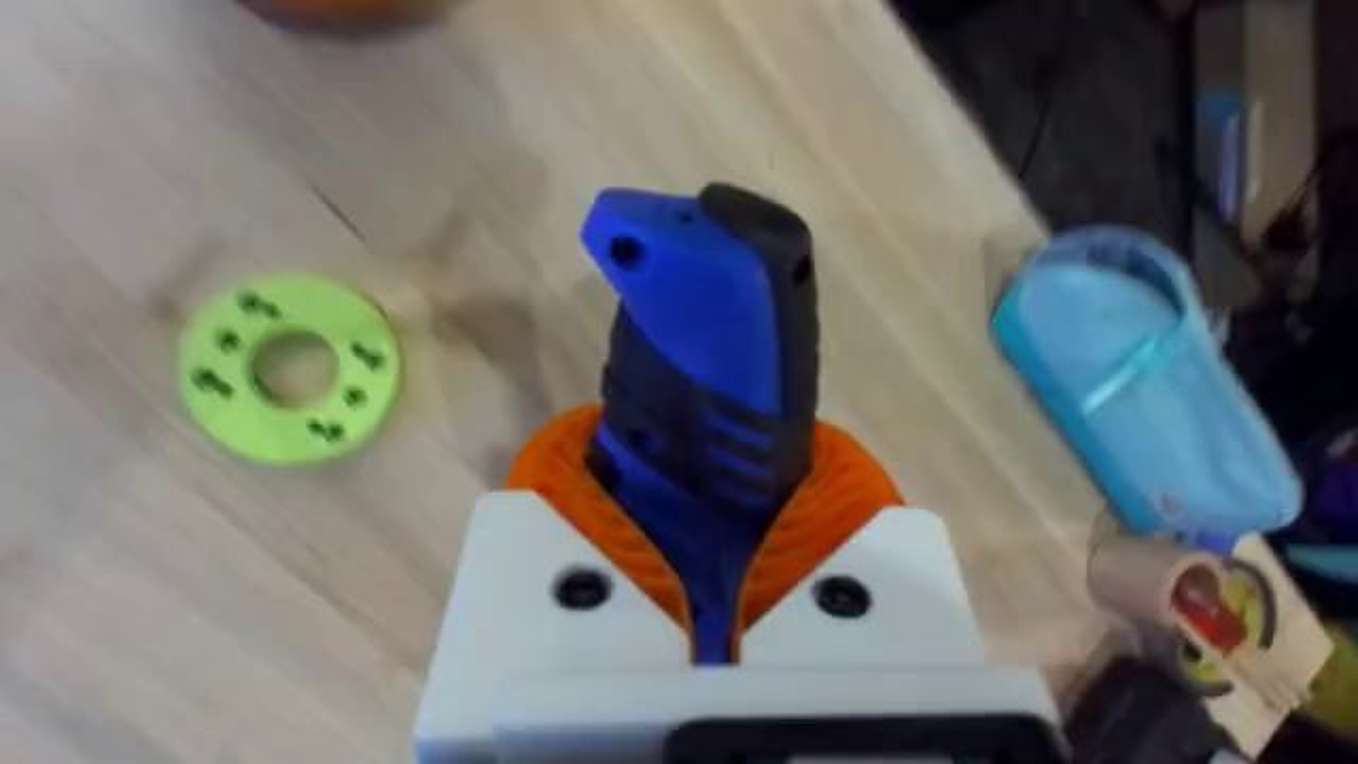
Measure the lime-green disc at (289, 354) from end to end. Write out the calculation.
Physical span ≈ 8.6 cm
Edge pixels: (289, 274), (289, 463)
Span in the image = 463 - 274 = 189 px
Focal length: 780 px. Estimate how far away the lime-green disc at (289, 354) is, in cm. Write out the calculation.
Distance = focal length * physical span / span in the image = 780 * 8.6 / 189 = 35.5 cm
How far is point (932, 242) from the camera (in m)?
0.498
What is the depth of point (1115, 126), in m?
1.796
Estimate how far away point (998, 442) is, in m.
0.530
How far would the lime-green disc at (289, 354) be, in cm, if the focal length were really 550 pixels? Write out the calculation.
Distance = focal length * physical span / span in the image = 550 * 8.6 / 189 = 25.0 cm
